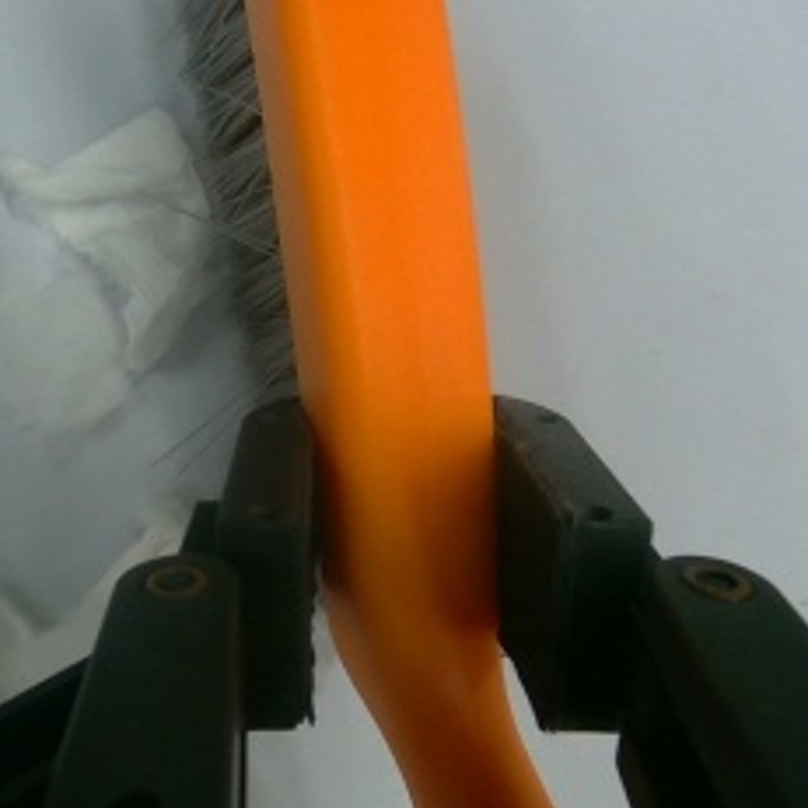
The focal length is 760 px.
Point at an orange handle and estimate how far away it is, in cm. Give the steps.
Location: (355, 68)
Edges: (318, 430), (491, 405)
Size in the image = √((491 - 318)² + (430 - 405)²) = 175 px
Real size ≈ 2.1 cm
Depth = focal length × real size / size in the image = 760 × 2.1 / 175 = 9.1 cm
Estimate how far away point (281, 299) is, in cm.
15.1
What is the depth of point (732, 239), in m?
0.189
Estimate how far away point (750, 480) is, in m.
0.189
